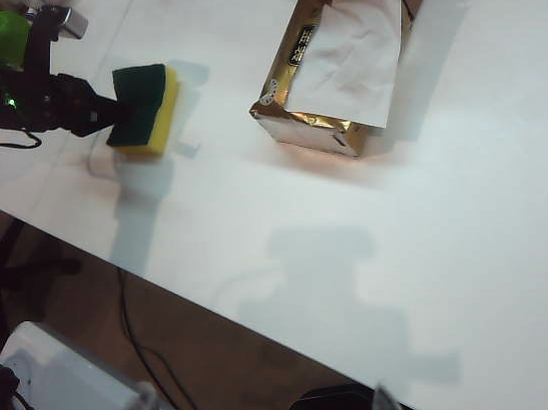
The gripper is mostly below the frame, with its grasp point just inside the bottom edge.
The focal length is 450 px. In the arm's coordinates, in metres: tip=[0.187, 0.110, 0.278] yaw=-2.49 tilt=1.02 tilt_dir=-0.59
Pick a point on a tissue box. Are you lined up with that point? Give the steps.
Tissue box: pixel (325, 133)
Where the gripper would land if it went straight down: (473, 404)
Error right in the picture: about -0.088 m
Error up in the picture: about 0.207 m
Picture right, in the arm's axes = (cos(yaw), sin(yaw)) = (cos(-2.49), sin(-2.49)) = (-0.795, -0.606)
Picture up, in the arm's axes = (-sin(yaw), cos(yaw)) = (0.606, -0.795)
Move = error right * picture right + error up * picture up = -0.088 * (-0.795, -0.606) + 0.207 * (0.606, -0.795) = (0.195, -0.111) m
New position = tip + move = (0.187, 0.110) + (0.195, -0.111) = (0.382, -0.001) m
Length of the move = sqrt(0.195^2 + (-0.111)^2) = 0.224 m
Lined up (within 0.02 m)? 0.224 >= 0.02, so no
